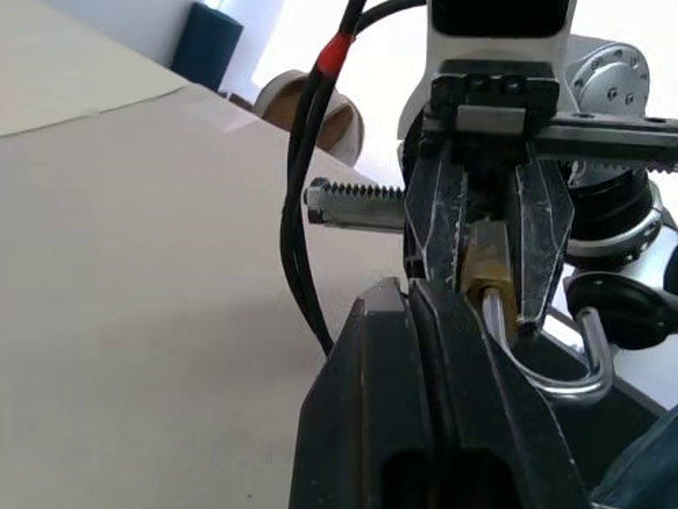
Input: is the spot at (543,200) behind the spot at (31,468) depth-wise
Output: no
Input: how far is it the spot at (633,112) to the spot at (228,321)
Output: 9.6 in
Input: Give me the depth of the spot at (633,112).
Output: 9.7 in
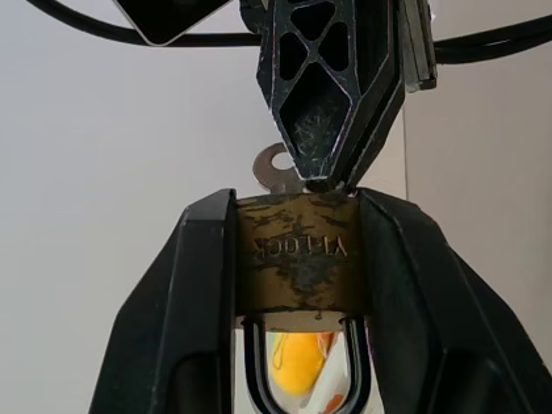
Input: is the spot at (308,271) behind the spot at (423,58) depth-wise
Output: no
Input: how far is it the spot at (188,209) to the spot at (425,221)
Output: 1.5 in
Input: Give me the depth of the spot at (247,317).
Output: 3.5 in
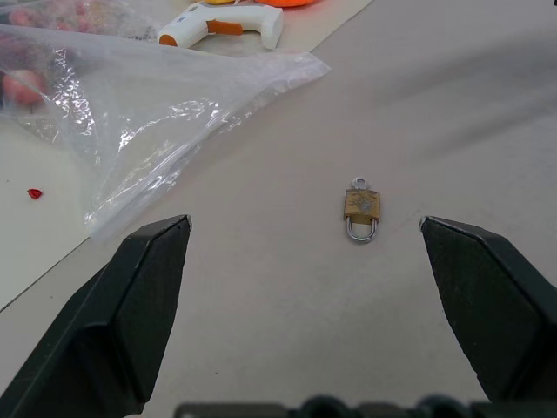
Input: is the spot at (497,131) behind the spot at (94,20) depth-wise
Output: no
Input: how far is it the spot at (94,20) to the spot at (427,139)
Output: 14.7 in
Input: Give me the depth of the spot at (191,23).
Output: 14.6 in
